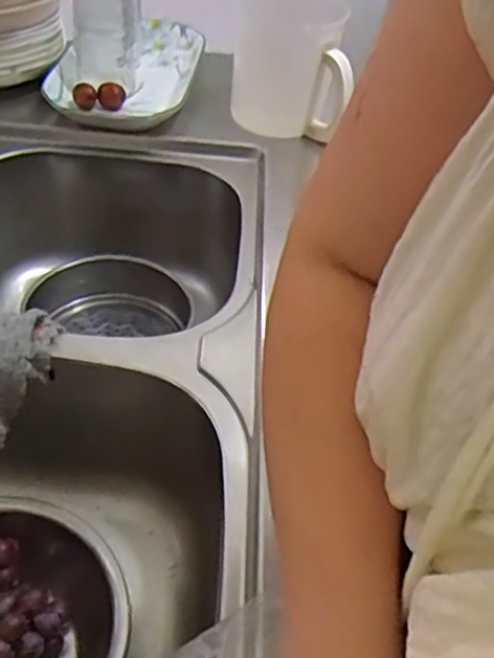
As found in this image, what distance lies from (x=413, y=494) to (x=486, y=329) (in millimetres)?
78

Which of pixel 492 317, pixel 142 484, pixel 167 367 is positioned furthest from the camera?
pixel 142 484

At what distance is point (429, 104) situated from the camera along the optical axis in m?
0.255

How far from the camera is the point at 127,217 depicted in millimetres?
885

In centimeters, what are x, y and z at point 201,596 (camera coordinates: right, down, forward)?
(-4.1, 23.9, 59.2)

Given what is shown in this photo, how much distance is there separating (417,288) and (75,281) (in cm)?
64.9

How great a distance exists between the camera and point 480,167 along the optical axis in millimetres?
226

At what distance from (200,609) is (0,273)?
1.691 feet

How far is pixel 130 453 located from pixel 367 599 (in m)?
0.360

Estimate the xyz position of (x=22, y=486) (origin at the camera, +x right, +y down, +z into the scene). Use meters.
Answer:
(-0.223, 0.157, 0.652)

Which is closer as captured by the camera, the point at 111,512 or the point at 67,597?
the point at 67,597

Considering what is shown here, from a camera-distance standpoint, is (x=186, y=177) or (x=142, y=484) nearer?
(x=142, y=484)

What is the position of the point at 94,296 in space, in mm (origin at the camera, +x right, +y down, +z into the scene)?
(-194, -41, 851)

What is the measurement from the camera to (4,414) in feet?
1.892

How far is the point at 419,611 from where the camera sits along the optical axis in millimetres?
255

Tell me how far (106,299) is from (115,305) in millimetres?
14

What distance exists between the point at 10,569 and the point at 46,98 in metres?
0.551

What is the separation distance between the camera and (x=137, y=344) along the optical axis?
1.881ft

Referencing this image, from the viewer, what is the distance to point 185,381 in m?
0.548

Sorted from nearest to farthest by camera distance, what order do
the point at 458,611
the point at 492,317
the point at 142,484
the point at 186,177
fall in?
the point at 492,317, the point at 458,611, the point at 142,484, the point at 186,177

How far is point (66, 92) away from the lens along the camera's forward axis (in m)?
0.850

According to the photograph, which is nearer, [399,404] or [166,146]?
[399,404]

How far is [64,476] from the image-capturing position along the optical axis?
65.1 cm
